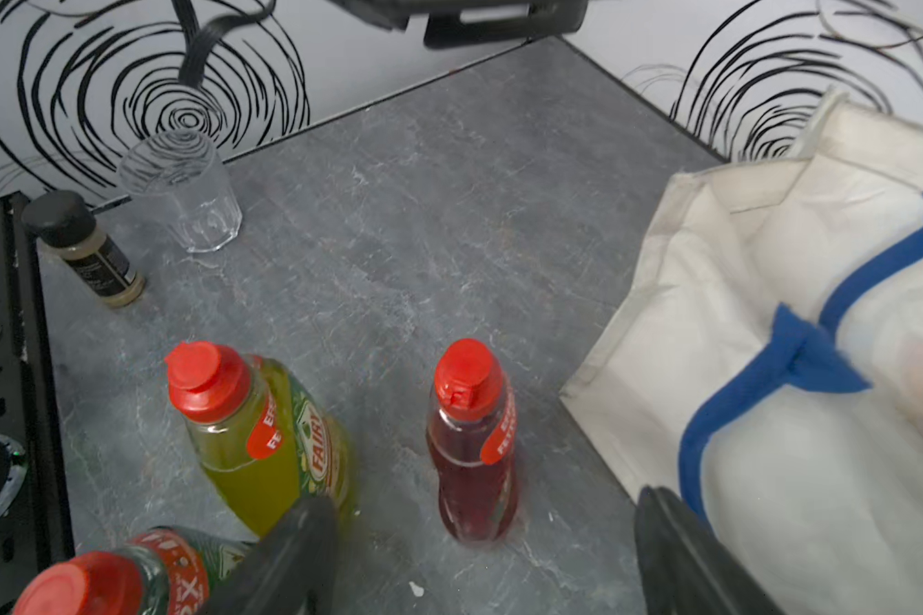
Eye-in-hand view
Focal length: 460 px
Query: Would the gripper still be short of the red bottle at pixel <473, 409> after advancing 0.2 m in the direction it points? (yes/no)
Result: No
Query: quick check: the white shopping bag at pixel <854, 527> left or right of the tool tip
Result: Right
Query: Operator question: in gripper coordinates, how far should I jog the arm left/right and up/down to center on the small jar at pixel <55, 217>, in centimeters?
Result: 34.0 cm left and 5.3 cm down
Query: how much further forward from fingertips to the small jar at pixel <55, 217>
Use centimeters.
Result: 26.9 cm
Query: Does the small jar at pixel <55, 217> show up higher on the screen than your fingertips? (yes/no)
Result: Yes
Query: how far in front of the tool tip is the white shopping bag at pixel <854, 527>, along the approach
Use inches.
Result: 3.2 in
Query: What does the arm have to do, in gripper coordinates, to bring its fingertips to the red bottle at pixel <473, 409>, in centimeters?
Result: 0.6 cm left, 5.8 cm down and 8.6 cm forward
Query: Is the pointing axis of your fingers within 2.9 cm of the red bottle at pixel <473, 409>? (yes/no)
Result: No
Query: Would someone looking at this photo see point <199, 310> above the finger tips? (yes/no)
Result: Yes
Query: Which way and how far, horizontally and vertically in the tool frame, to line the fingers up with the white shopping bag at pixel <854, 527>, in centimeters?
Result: 17.5 cm right and 12.2 cm down
